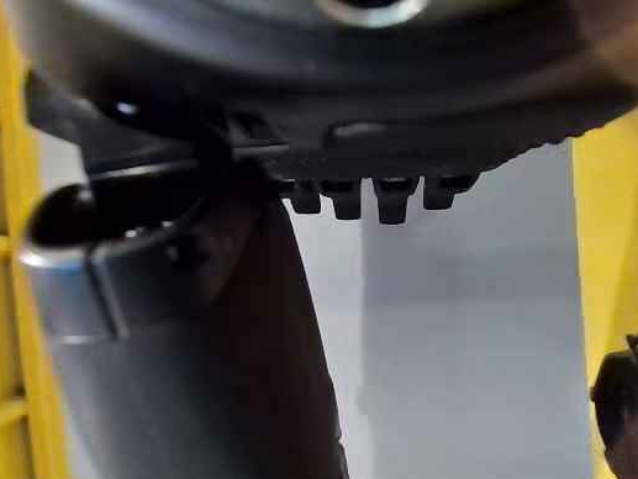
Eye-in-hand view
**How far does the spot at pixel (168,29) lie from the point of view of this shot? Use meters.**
About 0.054 meters.

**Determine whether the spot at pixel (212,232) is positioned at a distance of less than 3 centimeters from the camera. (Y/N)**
N

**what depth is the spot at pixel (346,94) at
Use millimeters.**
It's 60 millimeters away.

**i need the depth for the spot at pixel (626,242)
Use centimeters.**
13.0 centimeters or so.

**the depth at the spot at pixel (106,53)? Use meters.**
Its depth is about 0.056 meters.

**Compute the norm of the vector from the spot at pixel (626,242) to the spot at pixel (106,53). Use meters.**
About 0.161 meters.

